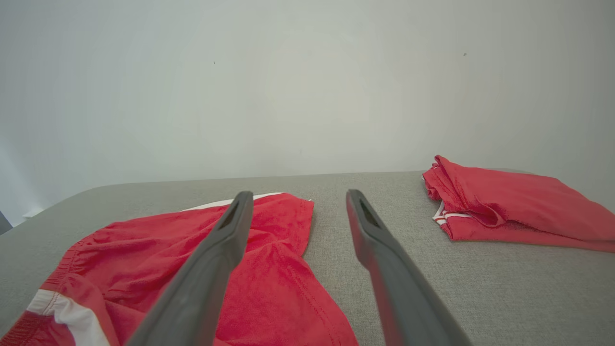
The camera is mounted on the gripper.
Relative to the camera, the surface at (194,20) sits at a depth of 21.5 inches.
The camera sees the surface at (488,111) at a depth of 20.9 inches.
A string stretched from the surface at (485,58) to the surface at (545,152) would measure 10.9 inches.
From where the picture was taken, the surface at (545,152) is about 21.4 inches away.
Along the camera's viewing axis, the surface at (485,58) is 19.3 inches out.
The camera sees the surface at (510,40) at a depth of 18.4 inches.
